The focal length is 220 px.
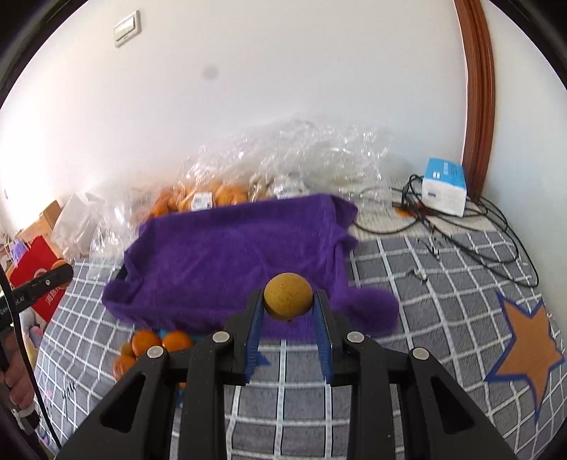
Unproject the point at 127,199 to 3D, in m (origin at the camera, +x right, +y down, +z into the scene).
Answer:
(-0.358, -0.095, 0.387)

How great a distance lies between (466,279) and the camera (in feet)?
0.693

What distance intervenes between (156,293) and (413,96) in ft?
1.973

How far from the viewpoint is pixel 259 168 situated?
0.412 meters

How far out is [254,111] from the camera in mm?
393

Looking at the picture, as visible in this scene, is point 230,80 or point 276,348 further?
point 230,80

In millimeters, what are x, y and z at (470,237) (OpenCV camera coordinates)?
(296, -6, 263)

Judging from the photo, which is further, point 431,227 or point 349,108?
point 349,108

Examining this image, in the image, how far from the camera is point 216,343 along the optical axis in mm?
70

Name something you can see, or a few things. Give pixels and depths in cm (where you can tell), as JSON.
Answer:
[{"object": "orange star", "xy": [528, 350]}, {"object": "blue-and-white box", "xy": [445, 186], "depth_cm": 29.5}, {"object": "small yellow-brown fruit", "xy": [288, 295], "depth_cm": 10.9}, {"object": "red box", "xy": [45, 308]}]

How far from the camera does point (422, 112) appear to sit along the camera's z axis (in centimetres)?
35.1

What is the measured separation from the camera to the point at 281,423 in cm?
14.1

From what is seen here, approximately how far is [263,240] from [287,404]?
22.6 centimetres

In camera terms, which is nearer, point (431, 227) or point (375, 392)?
point (375, 392)

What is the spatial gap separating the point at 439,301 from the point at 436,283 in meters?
0.029

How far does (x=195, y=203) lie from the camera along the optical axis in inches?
16.32

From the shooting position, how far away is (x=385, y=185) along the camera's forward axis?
365 mm

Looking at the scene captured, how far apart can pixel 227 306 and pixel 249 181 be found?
0.880 ft
